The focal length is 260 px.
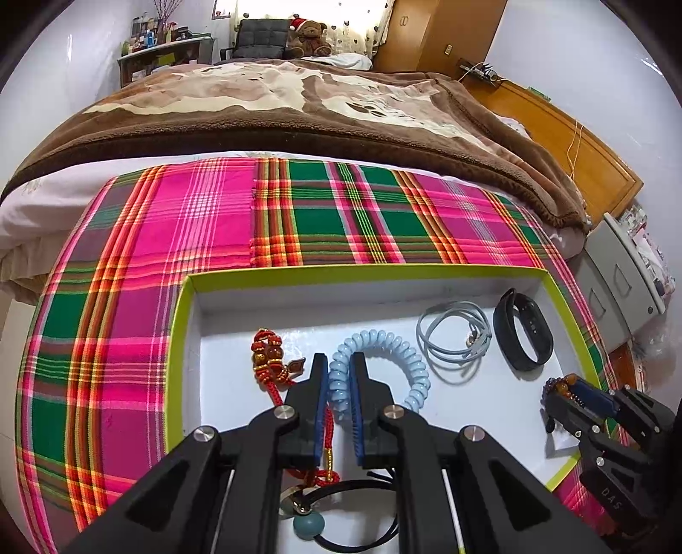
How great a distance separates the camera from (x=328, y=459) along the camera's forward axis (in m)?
0.094

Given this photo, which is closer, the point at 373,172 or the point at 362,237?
the point at 362,237

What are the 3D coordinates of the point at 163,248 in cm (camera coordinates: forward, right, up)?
(15.3, -12.1, 3.1)

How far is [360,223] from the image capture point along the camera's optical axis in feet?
0.670

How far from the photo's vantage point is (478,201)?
0.280 m

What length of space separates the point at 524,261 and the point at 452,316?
155mm

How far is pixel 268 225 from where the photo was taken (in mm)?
183

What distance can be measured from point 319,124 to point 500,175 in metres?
0.372

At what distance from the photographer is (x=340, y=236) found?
191 mm

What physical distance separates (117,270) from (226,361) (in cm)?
10.8

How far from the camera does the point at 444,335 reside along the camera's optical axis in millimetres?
157

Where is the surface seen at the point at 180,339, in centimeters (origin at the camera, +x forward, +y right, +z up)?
(9.7, -6.7, -2.0)

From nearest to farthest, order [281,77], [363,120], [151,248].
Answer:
[151,248] < [363,120] < [281,77]

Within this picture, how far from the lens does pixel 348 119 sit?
1.516 ft

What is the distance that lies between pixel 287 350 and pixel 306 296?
0.097 feet

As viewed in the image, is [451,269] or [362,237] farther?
[362,237]

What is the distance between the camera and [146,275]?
5.45 inches
